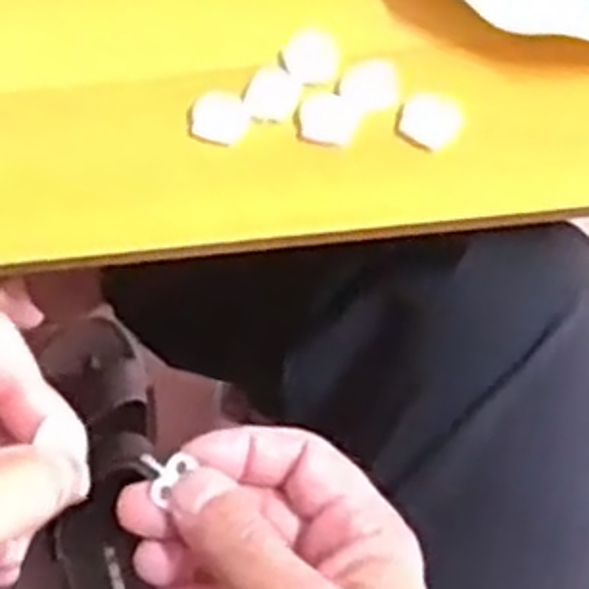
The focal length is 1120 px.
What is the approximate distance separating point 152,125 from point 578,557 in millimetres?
240

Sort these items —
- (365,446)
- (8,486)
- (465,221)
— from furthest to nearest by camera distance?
(365,446) > (465,221) > (8,486)

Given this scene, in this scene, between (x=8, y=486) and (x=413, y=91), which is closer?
(x=8, y=486)

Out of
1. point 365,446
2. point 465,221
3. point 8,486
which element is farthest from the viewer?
point 365,446

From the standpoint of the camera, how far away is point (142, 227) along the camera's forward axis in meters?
0.439

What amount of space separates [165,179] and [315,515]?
0.146 m

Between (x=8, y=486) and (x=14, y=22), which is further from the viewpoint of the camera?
(x=14, y=22)

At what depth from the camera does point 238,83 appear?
44.9 cm

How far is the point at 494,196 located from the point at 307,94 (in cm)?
8.5

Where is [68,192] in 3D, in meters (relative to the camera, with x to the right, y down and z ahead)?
(-0.091, -0.041, 0.448)

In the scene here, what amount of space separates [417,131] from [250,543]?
18.0 centimetres

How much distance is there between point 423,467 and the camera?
0.456 m

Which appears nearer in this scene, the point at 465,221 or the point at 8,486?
the point at 8,486

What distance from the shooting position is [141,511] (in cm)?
37.8

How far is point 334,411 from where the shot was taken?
49.7 cm

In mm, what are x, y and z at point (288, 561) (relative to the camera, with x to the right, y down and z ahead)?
(-2, 80, 347)

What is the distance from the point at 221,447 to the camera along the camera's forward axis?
0.385 meters

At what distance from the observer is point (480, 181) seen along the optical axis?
436 millimetres

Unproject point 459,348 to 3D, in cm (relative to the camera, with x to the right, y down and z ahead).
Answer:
(6.7, 2.1, 45.9)

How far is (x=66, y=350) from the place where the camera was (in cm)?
90.6

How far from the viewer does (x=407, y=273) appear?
49.1 centimetres

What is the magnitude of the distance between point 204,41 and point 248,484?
184 mm

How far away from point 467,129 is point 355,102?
0.046 meters
